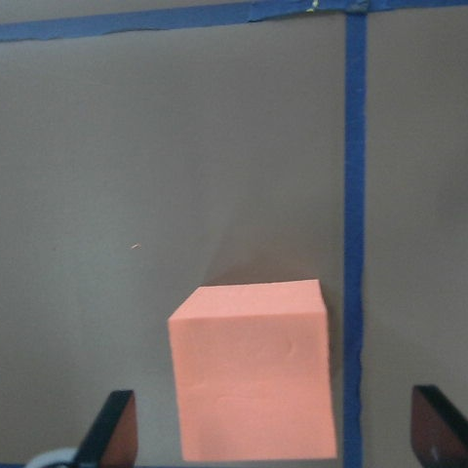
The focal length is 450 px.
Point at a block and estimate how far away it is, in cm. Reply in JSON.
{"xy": [249, 343], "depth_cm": 17.0}
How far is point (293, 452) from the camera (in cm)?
17.2
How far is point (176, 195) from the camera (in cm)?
22.8
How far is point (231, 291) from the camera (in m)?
0.22
